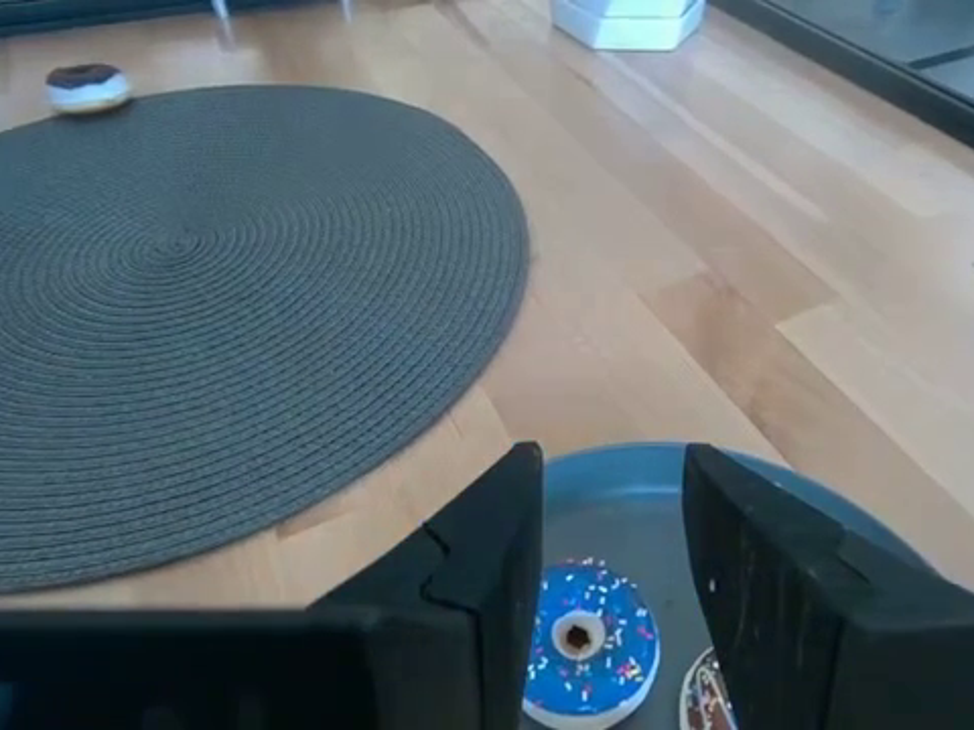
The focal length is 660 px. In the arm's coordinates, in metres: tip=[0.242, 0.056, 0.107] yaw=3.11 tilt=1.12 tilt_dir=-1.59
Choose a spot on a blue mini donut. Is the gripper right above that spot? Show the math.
Blue mini donut: at (581, 647)
Where the gripper would land: (607, 686)
Error right in the image ≈ -0.006 m
Error up in the image ≈ 0.011 m
Image right, in the arm's axes = (cos(yaw), sin(yaw)) = (cos(3.11), sin(3.11)) = (-1.000, 0.032)
Image up, in the arm's axes = (-sin(yaw), cos(yaw)) = (-0.032, -1.000)
Move = error right × image right + error up × image up = -0.006 × (-1.000, 0.032) + 0.011 × (-0.032, -1.000) = (0.006, -0.011) m
Goal = tip + move = (0.242, 0.056) + (0.006, -0.011) = (0.248, 0.045) m
Length of the move = √(0.006² + (-0.011)²) = 0.013 m
Lined up (within 0.02 m)? 0.013 < 0.02, so yes
